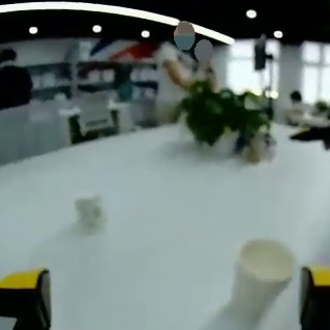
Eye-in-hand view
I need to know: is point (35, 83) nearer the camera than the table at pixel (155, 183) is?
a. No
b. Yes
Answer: a. No
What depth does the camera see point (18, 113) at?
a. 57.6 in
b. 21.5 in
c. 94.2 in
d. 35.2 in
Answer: d. 35.2 in
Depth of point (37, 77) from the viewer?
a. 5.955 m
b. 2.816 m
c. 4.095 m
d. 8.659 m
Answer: c. 4.095 m
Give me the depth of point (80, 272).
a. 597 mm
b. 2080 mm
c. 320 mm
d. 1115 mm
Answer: c. 320 mm
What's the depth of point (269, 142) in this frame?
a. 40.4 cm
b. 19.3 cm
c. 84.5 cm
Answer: c. 84.5 cm
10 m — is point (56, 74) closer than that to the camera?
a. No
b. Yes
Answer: b. Yes
